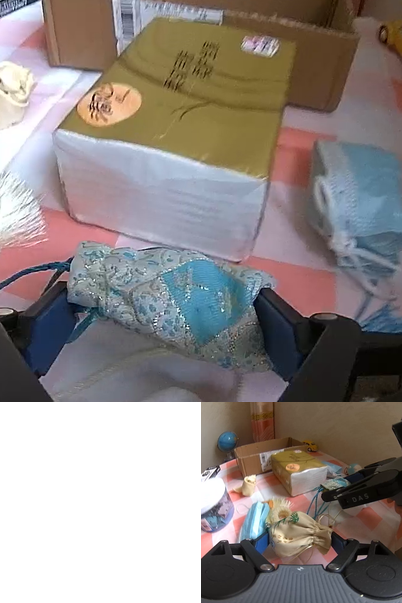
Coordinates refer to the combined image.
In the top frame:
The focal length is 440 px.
To fit around the blue brocade pouch at pixel 181,295, the fingers should spread 1.2 inches.
The distance between the lens and the cardboard box at pixel 199,30 is 10.0 inches.
The estimate for the length of the blue brocade pouch at pixel 181,295 is 2.4 inches.
The straight-line distance between the blue brocade pouch at pixel 181,295 and the cardboard box at pixel 199,30 is 7.1 inches.
